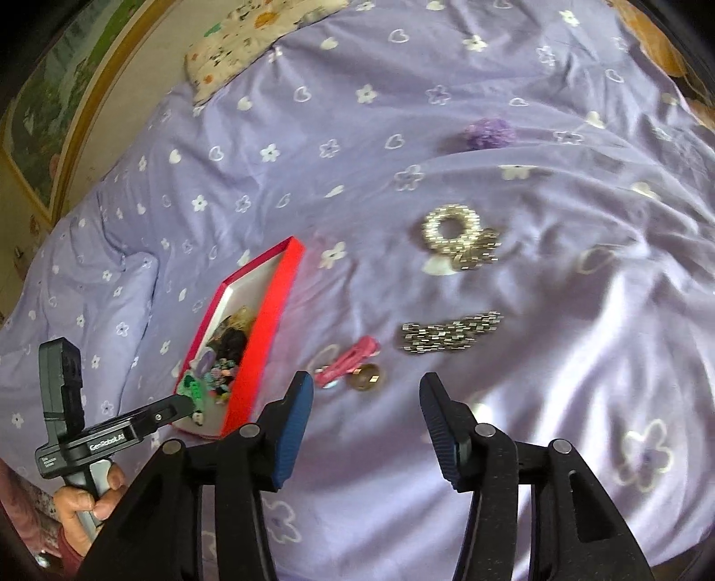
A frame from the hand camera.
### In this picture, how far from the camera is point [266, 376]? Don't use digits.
Twenty-seven centimetres.

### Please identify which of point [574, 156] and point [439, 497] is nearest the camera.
Point [439, 497].

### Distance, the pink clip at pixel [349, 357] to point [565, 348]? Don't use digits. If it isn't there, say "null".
Sixteen centimetres.

